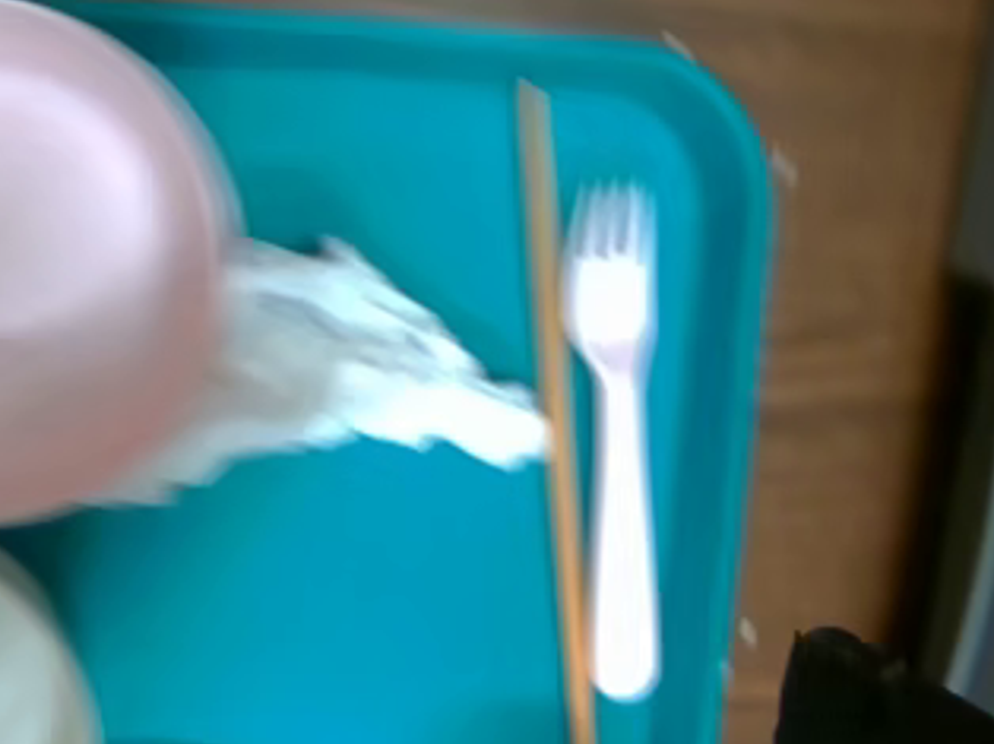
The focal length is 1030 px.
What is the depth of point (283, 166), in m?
0.29
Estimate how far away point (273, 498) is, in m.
0.30
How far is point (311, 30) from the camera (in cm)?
26.8
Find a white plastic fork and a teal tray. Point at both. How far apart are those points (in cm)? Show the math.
White plastic fork: pixel (612, 239), depth ~ 30.0 cm
Teal tray: pixel (308, 612), depth ~ 30.5 cm
Offset across the image ~ 14.2 cm
Depth offset = 30.5 - 30.0 = 0.5 cm
Distance = sqrt(offset across the image**2 + depth offset**2) = sqrt(14.2**2 + 0.5**2) = 14.2 cm
